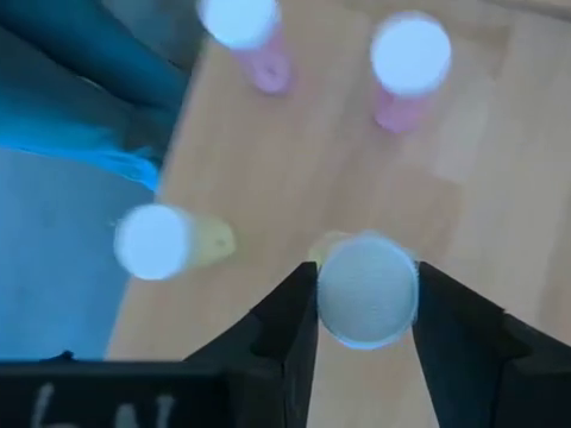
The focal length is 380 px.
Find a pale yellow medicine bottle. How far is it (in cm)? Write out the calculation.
Position in the image: (365, 289)
Edges: (362, 232), (366, 349)
Size in the image = sqrt((366 - 362)^2 + (349 - 232)^2) = 117 px
Physical size ≈ 2.7 cm
Distance = focal length * physical size / size in the image = 380 * 2.7 / 117 = 8.8 cm
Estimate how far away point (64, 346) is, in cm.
118.6
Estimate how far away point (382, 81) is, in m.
0.129
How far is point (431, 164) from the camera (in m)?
0.186
